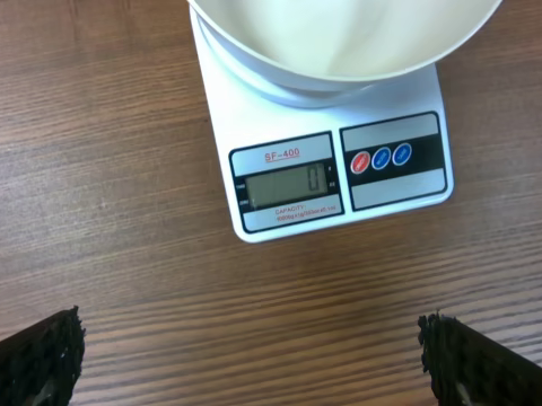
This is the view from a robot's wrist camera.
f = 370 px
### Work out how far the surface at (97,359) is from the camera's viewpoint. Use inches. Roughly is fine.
10 in.

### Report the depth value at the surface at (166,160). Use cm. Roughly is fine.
25 cm.

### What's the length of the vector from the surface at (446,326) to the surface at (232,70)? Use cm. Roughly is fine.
18 cm.

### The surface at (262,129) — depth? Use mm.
232 mm.

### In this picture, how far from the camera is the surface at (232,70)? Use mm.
221 mm.

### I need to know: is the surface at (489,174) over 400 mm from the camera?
No.

